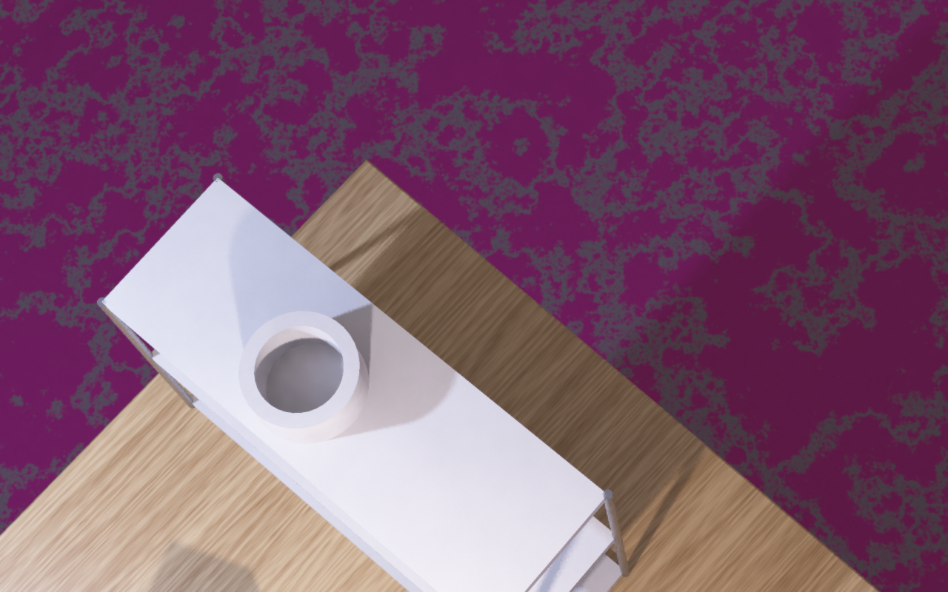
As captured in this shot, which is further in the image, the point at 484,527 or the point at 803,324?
the point at 803,324

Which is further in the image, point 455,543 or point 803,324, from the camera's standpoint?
point 803,324

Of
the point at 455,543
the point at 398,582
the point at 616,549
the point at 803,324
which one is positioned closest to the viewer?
the point at 455,543

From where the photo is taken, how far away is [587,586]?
199.6cm

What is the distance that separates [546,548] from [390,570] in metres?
0.366

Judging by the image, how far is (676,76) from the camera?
125.94 inches

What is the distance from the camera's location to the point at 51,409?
3.137 metres

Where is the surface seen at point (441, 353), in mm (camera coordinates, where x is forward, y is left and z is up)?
(2104, 34, -59)

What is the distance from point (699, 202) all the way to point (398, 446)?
4.841 ft

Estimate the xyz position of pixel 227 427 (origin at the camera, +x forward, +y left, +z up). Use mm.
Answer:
(2091, 250, -133)

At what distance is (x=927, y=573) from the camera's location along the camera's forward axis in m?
2.906

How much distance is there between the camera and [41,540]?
82.18 inches

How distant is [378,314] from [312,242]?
40.1 cm

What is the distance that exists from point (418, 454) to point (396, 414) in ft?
0.131

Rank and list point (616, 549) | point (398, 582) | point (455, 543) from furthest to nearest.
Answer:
point (398, 582), point (616, 549), point (455, 543)

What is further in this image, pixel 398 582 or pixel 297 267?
pixel 398 582

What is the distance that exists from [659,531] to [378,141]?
1.334 m

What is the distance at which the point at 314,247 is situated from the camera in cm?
215.8

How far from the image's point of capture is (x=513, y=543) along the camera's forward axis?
1696 millimetres

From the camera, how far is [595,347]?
10.074 feet

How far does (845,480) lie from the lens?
9.720 feet

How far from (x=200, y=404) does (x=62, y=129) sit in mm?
1304

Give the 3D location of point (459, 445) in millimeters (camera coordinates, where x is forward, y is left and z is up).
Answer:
(1728, 12, -126)
